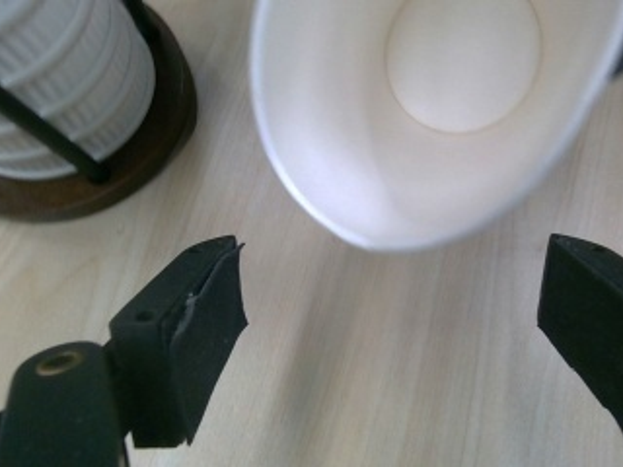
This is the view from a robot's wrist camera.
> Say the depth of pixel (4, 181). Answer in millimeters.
The depth is 166 mm.
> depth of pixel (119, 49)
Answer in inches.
6 in, roughly.
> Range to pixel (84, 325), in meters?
About 0.16 m.
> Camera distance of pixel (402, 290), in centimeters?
About 16 cm.
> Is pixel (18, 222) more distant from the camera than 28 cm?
Nope.
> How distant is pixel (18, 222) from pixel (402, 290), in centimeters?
Straight line: 15 cm.
